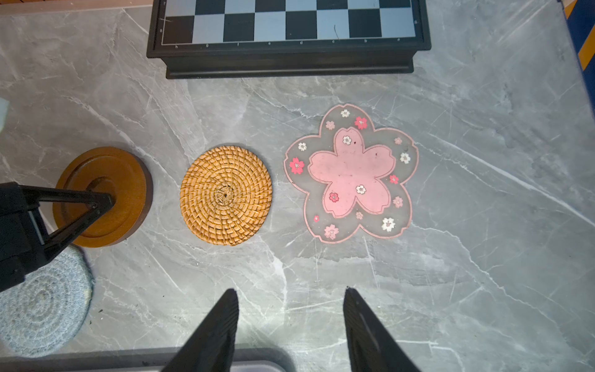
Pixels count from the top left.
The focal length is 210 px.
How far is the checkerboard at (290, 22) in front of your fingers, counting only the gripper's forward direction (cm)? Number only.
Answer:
22.6
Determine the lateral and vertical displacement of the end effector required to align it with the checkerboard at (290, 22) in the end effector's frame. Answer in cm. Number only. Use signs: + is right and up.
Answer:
0.4, 13.0
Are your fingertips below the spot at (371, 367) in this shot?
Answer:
no
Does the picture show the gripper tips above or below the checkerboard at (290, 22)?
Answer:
below
